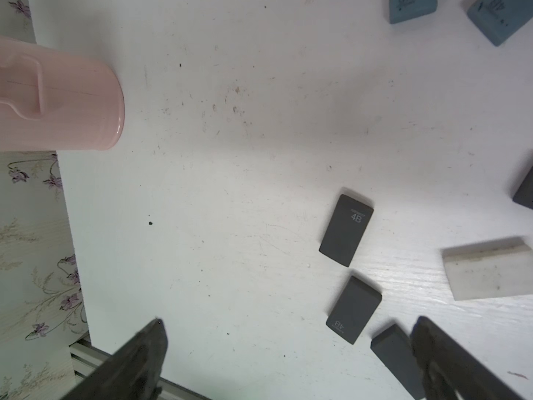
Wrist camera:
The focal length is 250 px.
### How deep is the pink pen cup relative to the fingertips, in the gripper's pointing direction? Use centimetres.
Approx. 14.2 cm.

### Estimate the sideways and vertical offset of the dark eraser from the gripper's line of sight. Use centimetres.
Shift 7.6 cm to the right and 9.4 cm down.

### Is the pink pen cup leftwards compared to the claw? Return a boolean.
True

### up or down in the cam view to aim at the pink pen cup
Up, as the camera sees it.

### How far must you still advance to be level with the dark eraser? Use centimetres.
About 4.5 cm, forward only.

